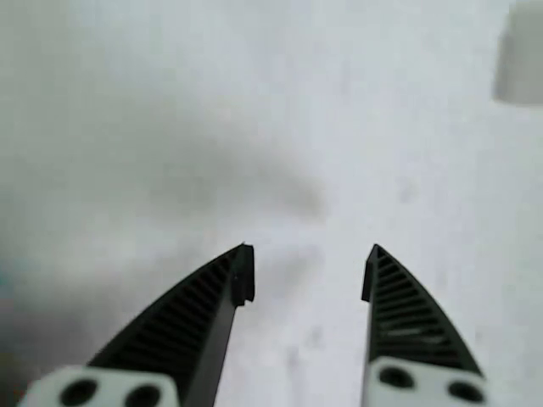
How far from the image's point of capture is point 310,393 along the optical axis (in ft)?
0.610

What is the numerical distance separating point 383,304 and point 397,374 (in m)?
0.024

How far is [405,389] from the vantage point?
0.242 feet

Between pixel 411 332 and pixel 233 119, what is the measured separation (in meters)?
0.100

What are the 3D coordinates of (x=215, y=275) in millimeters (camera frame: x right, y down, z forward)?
(-17, 22, 117)

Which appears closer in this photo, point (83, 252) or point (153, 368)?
point (153, 368)

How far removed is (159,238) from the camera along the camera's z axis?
0.161 metres

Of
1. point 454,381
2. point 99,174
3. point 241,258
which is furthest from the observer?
point 99,174

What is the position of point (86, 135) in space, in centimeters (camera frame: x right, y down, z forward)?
(-7.1, -2.6, 15.0)

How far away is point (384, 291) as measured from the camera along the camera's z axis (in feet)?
0.343

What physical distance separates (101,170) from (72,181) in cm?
1.2

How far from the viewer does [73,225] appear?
157mm

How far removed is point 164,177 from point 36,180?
50 mm

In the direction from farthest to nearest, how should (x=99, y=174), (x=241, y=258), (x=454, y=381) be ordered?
(x=99, y=174)
(x=241, y=258)
(x=454, y=381)

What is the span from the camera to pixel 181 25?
0.465ft

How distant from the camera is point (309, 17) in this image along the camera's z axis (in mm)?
142

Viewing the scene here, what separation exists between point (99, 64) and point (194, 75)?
0.036 meters

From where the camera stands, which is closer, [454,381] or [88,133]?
[454,381]

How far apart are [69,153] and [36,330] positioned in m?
0.080

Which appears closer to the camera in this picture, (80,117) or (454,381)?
(454,381)

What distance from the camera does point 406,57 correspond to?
0.147 m

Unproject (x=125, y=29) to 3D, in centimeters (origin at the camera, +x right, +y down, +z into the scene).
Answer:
(-5.4, -6.4, 14.2)

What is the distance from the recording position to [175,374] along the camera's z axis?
81 millimetres
